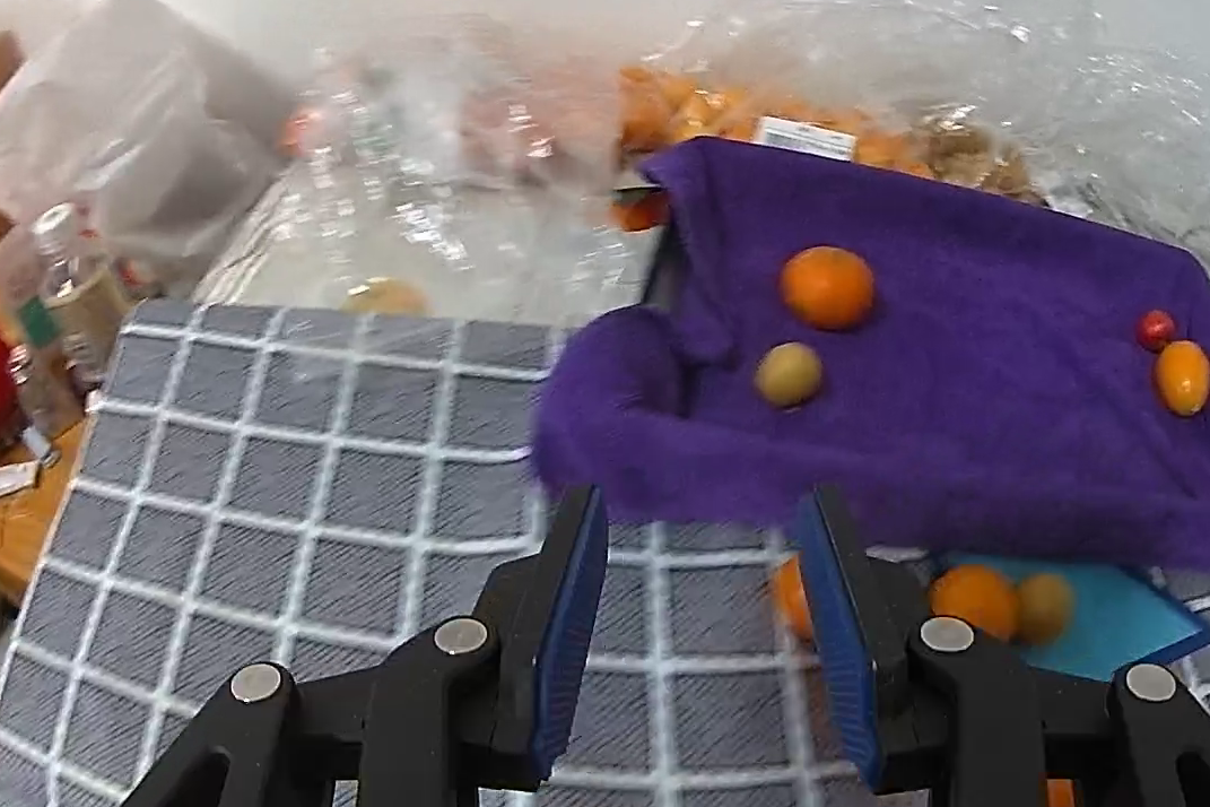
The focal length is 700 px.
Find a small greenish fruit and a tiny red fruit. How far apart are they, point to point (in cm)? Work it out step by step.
Small greenish fruit: pixel (788, 374), depth ~ 27.0 cm
Tiny red fruit: pixel (1155, 326), depth ~ 32.9 cm
Offset in the image plane ~ 22.0 cm
Depth offset = 32.9 - 27.0 = 5.9 cm
Distance = sqrt(offset in the image plane**2 + depth offset**2) = sqrt(22.0**2 + 5.9**2) = 22.8 cm
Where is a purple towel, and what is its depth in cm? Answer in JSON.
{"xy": [997, 414], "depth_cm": 28.9}
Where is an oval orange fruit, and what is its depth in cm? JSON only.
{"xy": [1183, 376], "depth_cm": 29.4}
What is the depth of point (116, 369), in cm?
23.0
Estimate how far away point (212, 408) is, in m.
0.234
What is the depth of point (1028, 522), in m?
0.227
